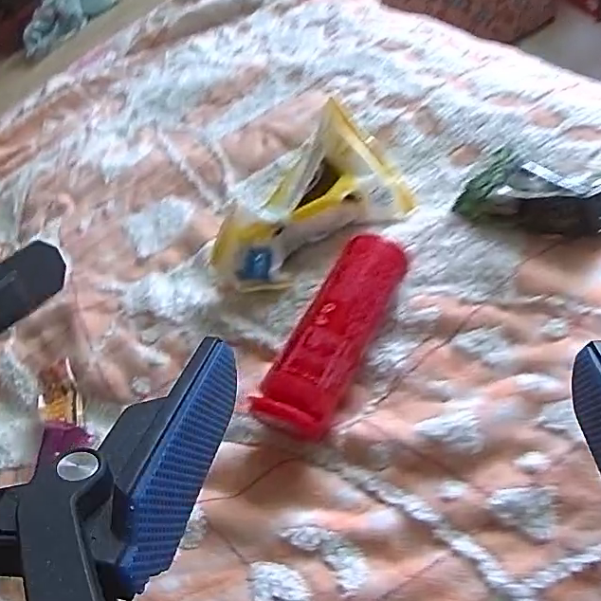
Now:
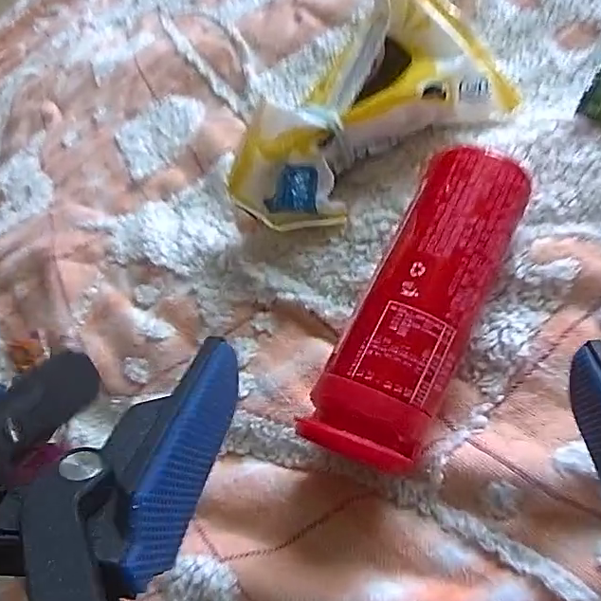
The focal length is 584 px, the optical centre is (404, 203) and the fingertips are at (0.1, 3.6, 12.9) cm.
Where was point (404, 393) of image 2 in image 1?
[315, 379]
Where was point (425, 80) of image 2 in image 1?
[346, 190]
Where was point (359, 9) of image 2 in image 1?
[310, 136]
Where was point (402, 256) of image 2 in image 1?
[320, 302]
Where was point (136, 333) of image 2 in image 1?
[141, 360]
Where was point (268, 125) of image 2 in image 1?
[240, 219]
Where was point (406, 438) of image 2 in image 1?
[316, 408]
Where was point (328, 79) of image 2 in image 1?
[282, 187]
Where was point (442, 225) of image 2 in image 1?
[345, 281]
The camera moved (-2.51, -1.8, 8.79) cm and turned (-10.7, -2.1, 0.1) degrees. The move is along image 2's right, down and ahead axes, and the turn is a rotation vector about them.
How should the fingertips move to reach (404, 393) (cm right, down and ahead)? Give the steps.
Same point in image 1: (315, 379)
Lens distortion: small
Without the rotation = (315, 379) rotated by (10.7, 2.1, -0.1) degrees = (340, 265)
Shift in y = 265 − 393 = -128 px
Pixels from centre = 265 − 203 = 62 px
Depth = (focal length × move down − pixels from centre × move ahead) ÷ shift = (584 × (-1.8) − 62 × 8.79) ÷ (-128) = (-1051.2 − 544.98) ÷ (-128) = -1596.18 ÷ (-128) = 12.5 cm
Right of the camera = (x − centre x) × depth ÷ focal length = (404 − 404) × 12.5 ÷ 584 = 0.0 cm
Down from the camera = (y − centre y) × depth ÷ focal length = (393 − 203) × 12.5 ÷ 584 = 4.1 cm
Offset = (right, down, depth) − fingertips = (0.0, 4.1, 12.5) − (0.1, 3.6, 12.9) = (-0.1, 0.5, -0.4) cm
Is that point where the fingertips would close? yes
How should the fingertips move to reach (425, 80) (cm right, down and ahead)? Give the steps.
Same point in image 1: (346, 190)
Lens distortion: small
Without the rotation = (346, 190) rotated by (10.7, 2.1, -0.1) degrees = (366, 79)
Shift in x = 366 − 425 = -59 px
Pixels from centre = 366 − 404 = -38 px
Depth = (focal length × move right − pixels from centre × move ahead) ÷ shift = (584 × (-2.51) − (-38) × 8.79) ÷ (-59) = (-1465.84 − (-334.02)) ÷ (-59) = -1131.82 ÷ (-59) = 19.2 cm
Right of the camera = (x − centre x) × depth ÷ focal length = (425 − 404) × 19.2 ÷ 584 = 0.7 cm
Down from the camera = (y − centre y) × depth ÷ focal length = (80 − 203) × 19.2 ÷ 584 = -4.0 cm
Offset = (right, down, depth) − fingertips = (0.7, -4.0, 19.2) − (0.1, 3.6, 12.9) = (0.6, -7.6, 6.3) cm
Is that point where the fingertips would close? no
